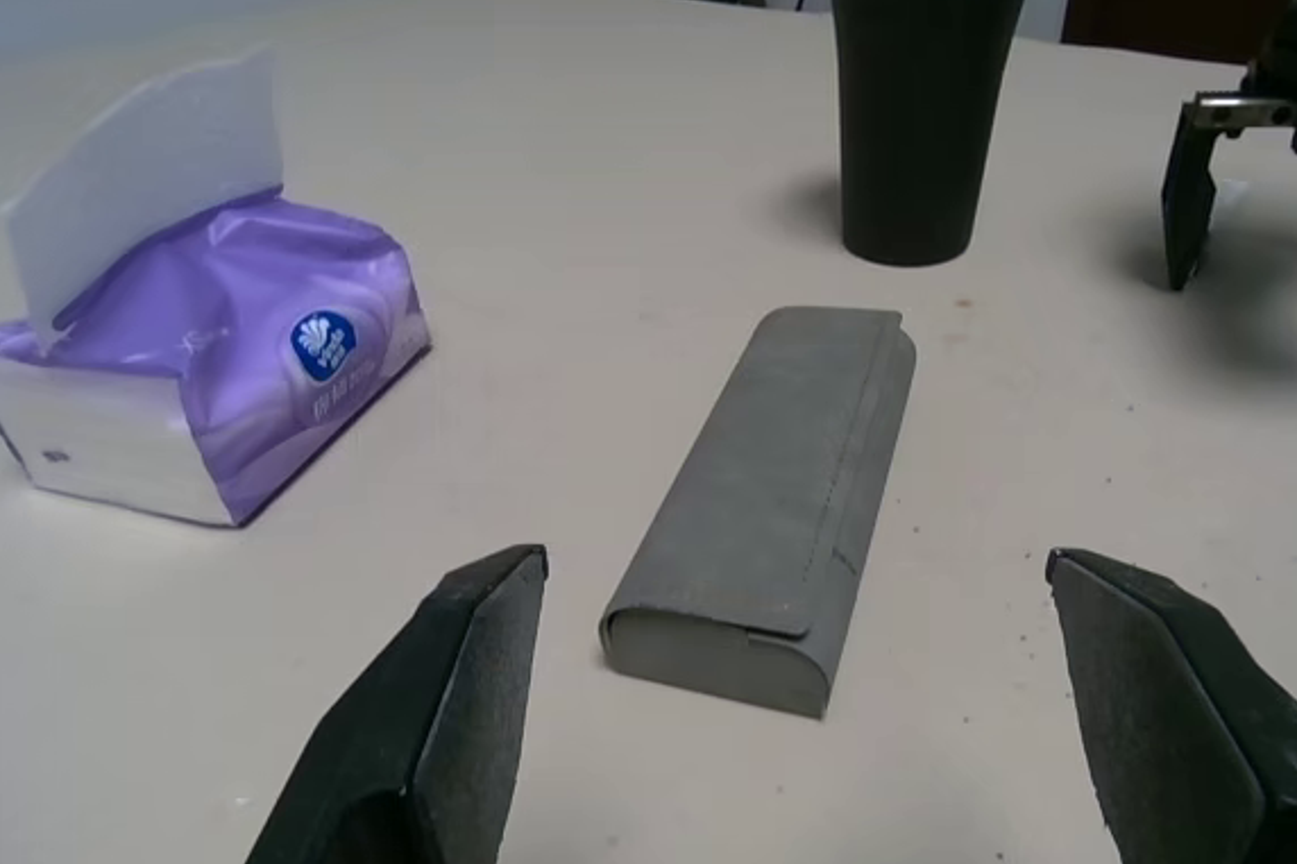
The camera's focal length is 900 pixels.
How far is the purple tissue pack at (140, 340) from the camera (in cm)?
29.1
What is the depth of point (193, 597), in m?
0.260
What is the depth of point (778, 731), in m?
0.213
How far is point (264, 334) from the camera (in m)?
0.284
